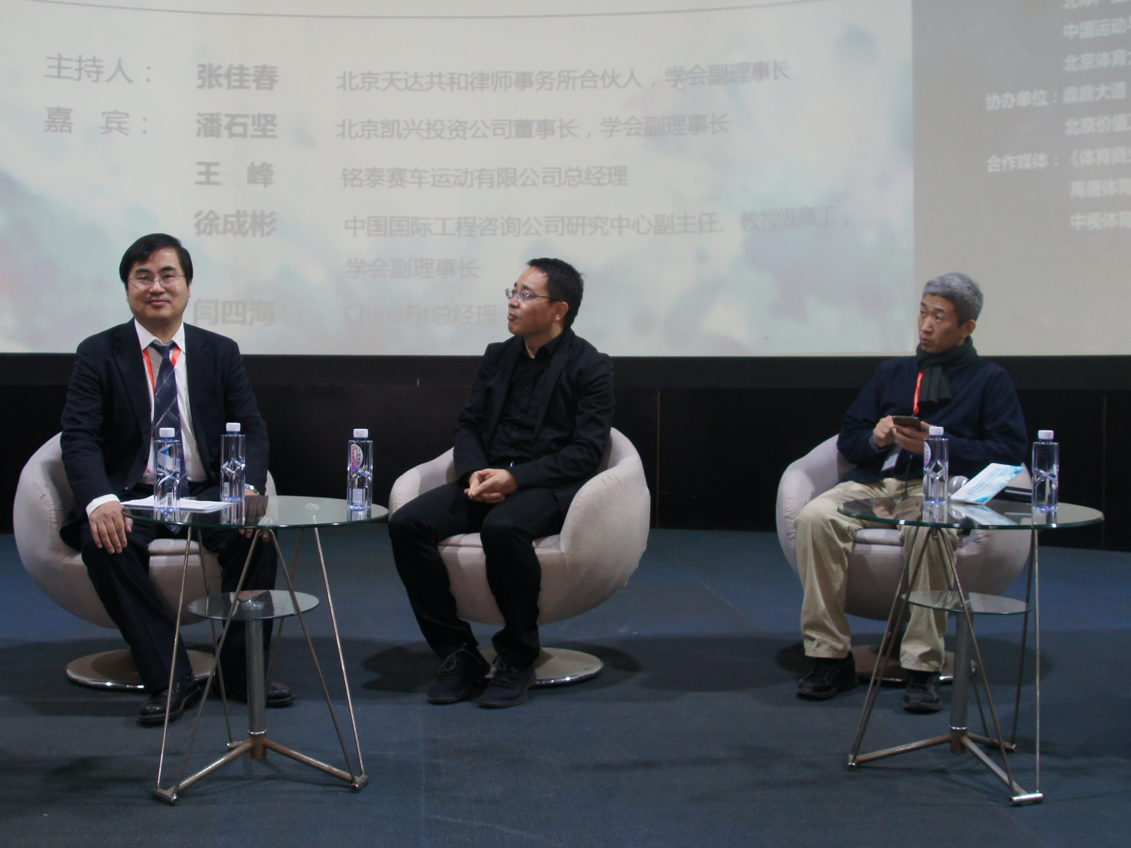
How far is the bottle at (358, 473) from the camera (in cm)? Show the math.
Opposite edges: (361, 427), (359, 519)
Actual span ≈ 20.7 cm
Span in the image = sqrt((361 - 359)^2 + (519 - 427)^2) = 92 px
Focal length ≈ 1320 px
Distance from the camera = focal length * actual span / span in the image = 1320 * 20.7 / 92 = 297.0 cm
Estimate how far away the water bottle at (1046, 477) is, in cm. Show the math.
Opposite edges: (1044, 429), (1044, 521)
Actual span ≈ 20.9 cm
Span in the image = 521 - 429 = 92 px
Distance from the camera = focal length * actual span / span in the image = 1320 * 20.9 / 92 = 299.9 cm
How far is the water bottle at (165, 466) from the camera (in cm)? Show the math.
Opposite edges: (160, 424), (168, 519)
Actual span ≈ 21.1 cm
Span in the image = sqrt((168 - 160)^2 + (519 - 424)^2) = 95 px
Distance from the camera = focal length * actual span / span in the image = 1320 * 21.1 / 95 = 293.2 cm
